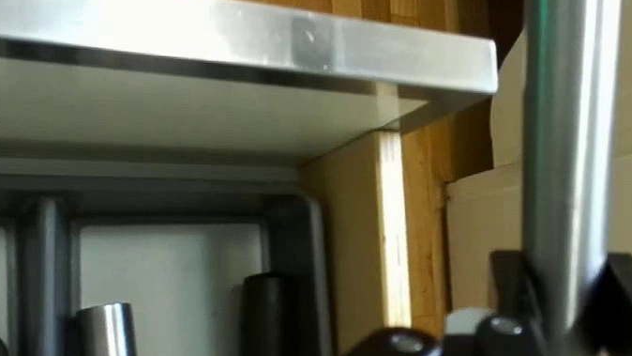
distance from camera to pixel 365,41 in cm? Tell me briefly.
Estimated at 23.2 cm.

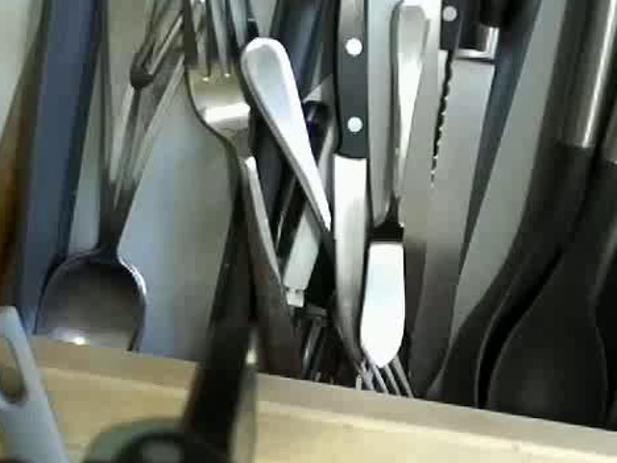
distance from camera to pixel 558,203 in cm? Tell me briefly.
Estimated at 52.0 cm.

